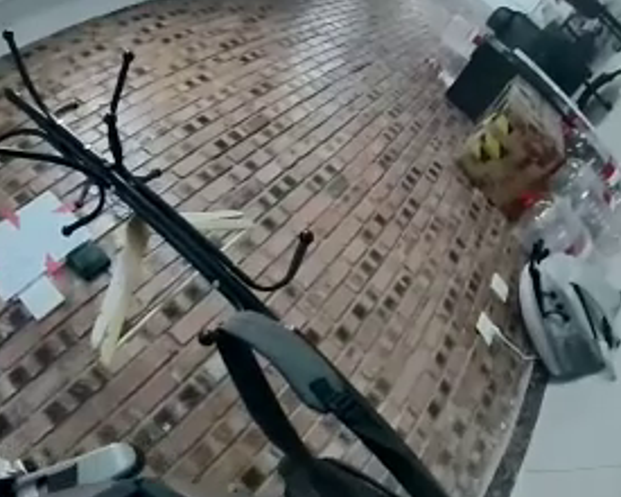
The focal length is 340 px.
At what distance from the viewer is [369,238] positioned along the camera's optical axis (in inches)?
47.27

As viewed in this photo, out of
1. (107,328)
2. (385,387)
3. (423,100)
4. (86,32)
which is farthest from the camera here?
(423,100)

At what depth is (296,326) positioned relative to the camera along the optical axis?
0.913 meters

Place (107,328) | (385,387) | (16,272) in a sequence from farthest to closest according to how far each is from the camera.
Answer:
(385,387), (16,272), (107,328)

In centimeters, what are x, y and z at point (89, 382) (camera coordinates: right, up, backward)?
(-46.2, -29.1, -59.0)

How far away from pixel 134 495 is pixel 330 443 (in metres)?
0.846

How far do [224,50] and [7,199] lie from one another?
1152 mm

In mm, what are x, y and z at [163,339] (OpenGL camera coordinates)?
(-329, -211, -723)

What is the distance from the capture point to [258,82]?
1.407 meters

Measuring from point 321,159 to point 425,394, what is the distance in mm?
835

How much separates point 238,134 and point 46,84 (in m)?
0.737

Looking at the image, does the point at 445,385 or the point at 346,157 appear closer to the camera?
the point at 445,385

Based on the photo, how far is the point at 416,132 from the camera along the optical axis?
1.728 metres

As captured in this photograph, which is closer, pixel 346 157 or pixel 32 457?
pixel 32 457

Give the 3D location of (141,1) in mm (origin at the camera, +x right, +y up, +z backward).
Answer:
(-722, 1344, -1504)

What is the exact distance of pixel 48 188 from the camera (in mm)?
768

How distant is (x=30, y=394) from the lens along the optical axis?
509 mm

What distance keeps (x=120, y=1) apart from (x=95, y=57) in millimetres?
599

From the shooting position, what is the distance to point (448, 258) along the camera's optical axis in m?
1.357

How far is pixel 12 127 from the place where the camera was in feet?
2.672

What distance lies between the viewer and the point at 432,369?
1.075 metres

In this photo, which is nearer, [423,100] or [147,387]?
[147,387]

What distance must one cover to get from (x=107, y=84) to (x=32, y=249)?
74.0cm
